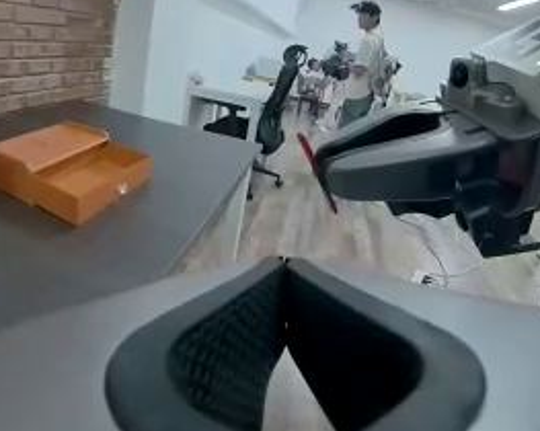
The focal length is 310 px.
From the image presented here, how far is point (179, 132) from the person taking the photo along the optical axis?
1071 mm

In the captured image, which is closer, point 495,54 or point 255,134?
point 495,54

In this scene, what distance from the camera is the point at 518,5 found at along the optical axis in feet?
11.37

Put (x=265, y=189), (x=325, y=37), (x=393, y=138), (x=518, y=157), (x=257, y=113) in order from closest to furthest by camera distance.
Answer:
(x=518, y=157), (x=393, y=138), (x=257, y=113), (x=265, y=189), (x=325, y=37)

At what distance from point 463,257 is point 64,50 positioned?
2.75 meters

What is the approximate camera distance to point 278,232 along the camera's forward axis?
2.15m

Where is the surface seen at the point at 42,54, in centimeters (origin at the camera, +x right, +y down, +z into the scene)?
(-86.4, -52.7, 89.4)

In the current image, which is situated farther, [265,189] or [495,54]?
[265,189]

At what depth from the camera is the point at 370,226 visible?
2419 mm

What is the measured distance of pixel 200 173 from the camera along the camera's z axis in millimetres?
806

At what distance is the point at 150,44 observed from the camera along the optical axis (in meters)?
1.25

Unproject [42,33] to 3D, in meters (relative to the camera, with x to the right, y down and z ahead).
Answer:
(-0.852, -0.588, 0.848)

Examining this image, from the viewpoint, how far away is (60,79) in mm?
1034

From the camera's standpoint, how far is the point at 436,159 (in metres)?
0.15

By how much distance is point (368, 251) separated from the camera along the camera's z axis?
2.14 meters

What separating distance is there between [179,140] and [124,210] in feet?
1.52

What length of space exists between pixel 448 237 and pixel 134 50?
2.63 m

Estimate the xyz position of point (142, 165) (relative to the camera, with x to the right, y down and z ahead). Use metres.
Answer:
(-0.290, -0.103, 0.679)

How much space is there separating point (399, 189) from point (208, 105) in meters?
2.55

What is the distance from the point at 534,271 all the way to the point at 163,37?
3069mm

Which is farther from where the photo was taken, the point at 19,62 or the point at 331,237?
the point at 331,237

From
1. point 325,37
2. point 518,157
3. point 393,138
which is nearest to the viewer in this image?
point 518,157

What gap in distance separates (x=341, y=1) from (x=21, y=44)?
16.505 feet
